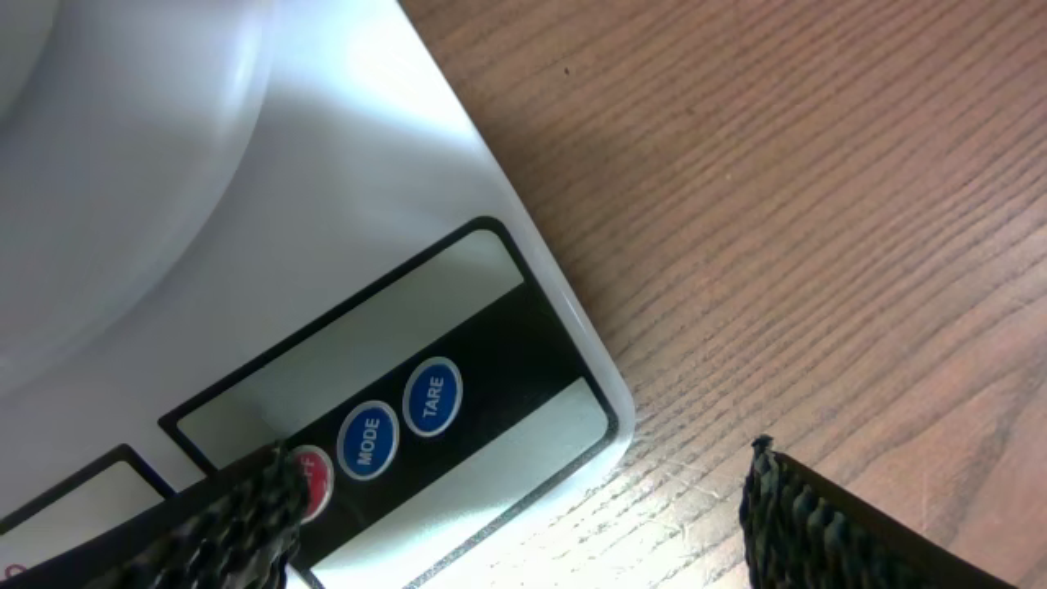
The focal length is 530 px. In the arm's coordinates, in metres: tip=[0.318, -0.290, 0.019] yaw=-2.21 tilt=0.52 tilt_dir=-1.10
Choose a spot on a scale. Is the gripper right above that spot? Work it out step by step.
Scale: at (318, 301)
Spot straight below the gripper: (507, 463)
Offset right in the picture ≈ -0.036 m
Offset up in the picture ≈ 0.032 m
Picture right, in the arm's axes = (cos(yaw), sin(yaw)) = (cos(-2.21), sin(-2.21)) = (-0.597, -0.803)
Picture up, in the arm's axes = (-sin(yaw), cos(yaw)) = (0.803, -0.597)
Move = offset right × picture right + offset up × picture up = -0.036 × (-0.597, -0.803) + 0.032 × (0.803, -0.597) = (0.047, 0.010) m
New position = tip + move = (0.318, -0.290) + (0.047, 0.010) = (0.365, -0.280) m
Length of the move = √(0.047² + 0.010²) = 0.048 m
Lined up (within 0.02 m)? 0.048 ≥ 0.02, so no
